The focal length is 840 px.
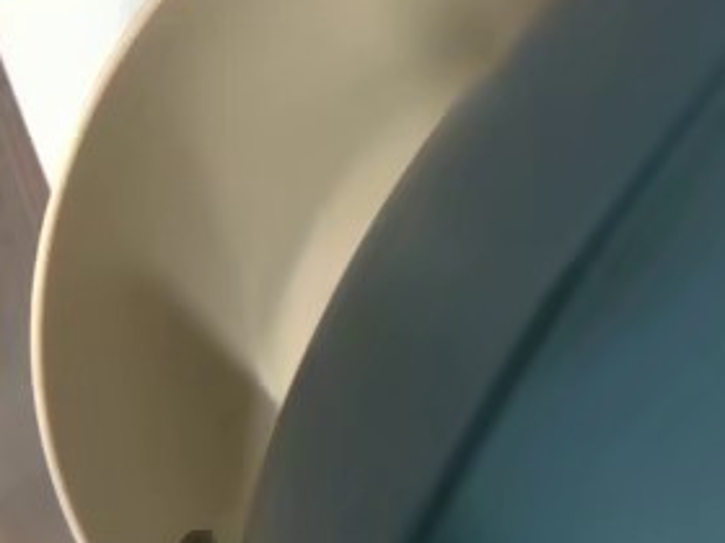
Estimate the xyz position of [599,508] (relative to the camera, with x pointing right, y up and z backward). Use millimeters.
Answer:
(36, -36, -135)

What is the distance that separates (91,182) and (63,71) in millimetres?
62

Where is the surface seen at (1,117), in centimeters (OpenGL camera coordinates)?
(-8.6, 3.7, -18.9)

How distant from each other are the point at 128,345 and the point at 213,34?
59 mm

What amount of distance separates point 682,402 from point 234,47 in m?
0.095

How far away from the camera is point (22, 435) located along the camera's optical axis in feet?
0.677

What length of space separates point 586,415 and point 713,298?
0.025 metres

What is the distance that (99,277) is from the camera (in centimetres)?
14.8

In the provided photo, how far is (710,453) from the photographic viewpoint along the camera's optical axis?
0.461ft

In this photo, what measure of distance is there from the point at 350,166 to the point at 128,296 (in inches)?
2.46

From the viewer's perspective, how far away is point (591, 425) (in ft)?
0.424

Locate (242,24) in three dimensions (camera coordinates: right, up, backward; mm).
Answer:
(-22, 45, -150)

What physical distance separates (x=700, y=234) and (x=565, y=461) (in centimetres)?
3.8

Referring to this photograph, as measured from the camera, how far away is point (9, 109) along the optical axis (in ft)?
0.622

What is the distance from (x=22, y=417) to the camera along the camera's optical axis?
0.205 meters

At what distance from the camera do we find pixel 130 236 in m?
0.151

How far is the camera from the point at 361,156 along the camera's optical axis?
19.1 cm

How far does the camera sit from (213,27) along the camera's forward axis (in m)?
0.146
